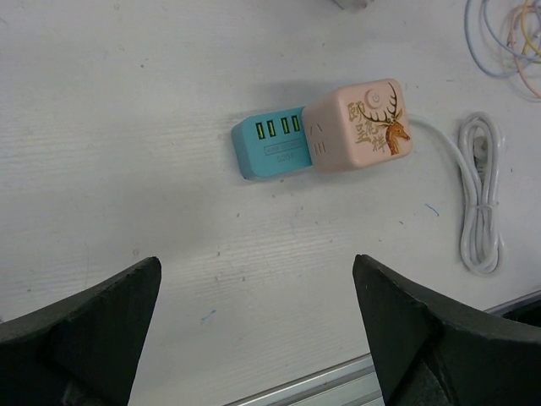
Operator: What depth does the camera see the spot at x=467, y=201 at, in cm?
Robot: About 37.0 cm
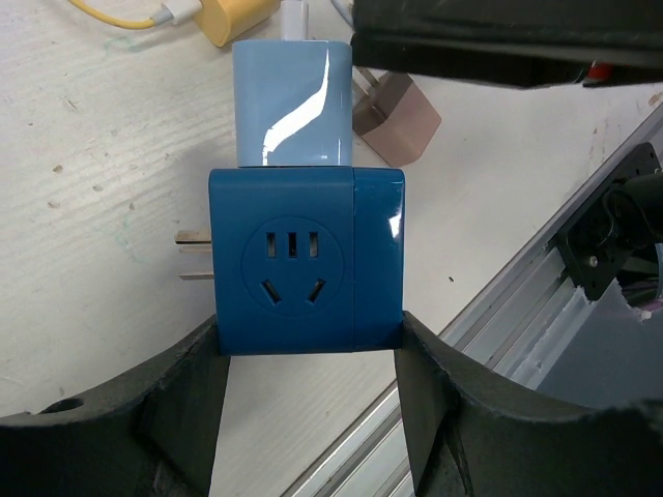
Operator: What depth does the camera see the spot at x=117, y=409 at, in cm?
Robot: About 7.0 cm
